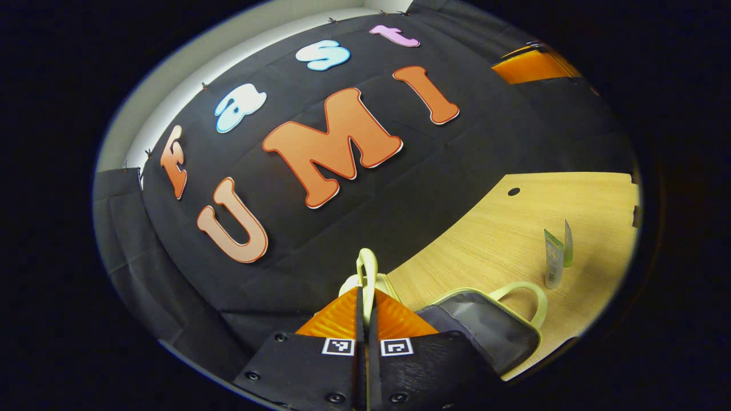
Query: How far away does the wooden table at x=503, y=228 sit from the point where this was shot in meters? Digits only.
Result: 0.475
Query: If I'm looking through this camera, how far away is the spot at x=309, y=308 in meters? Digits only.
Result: 0.673
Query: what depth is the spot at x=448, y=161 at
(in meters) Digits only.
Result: 0.614
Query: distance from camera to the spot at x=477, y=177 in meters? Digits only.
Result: 0.643
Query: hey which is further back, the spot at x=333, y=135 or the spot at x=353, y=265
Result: spot at x=353, y=265
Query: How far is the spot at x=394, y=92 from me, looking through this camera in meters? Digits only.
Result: 0.539
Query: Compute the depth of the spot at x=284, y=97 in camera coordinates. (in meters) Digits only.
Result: 0.499
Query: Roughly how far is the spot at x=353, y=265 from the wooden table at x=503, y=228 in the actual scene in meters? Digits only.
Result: 0.553
